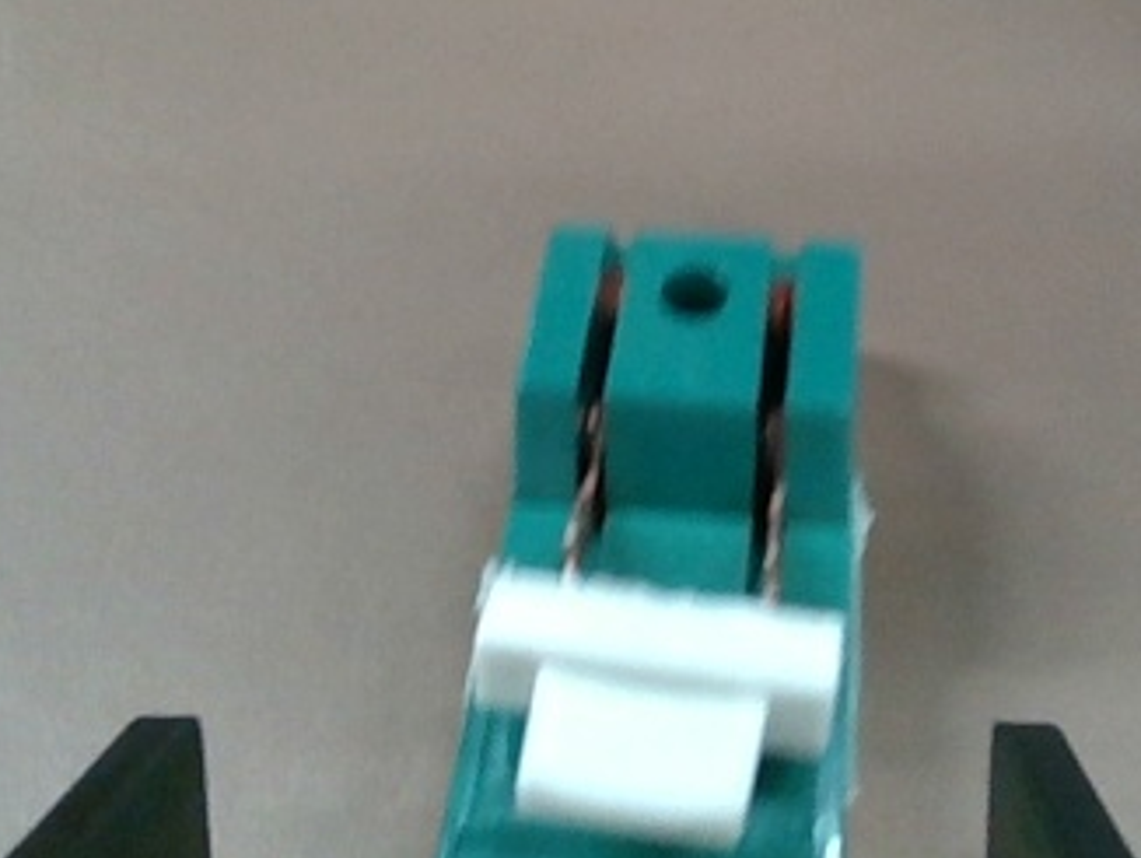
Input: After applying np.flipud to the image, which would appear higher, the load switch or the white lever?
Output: the white lever
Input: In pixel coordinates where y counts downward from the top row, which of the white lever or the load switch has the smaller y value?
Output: the load switch
